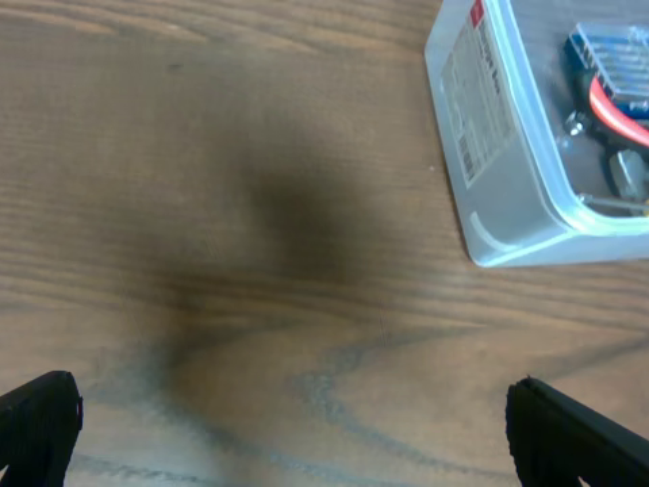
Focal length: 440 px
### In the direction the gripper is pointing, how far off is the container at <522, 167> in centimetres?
Around 10.9cm

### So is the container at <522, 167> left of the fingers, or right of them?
Right

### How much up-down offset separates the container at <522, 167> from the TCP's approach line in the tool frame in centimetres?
Up by 2.0cm

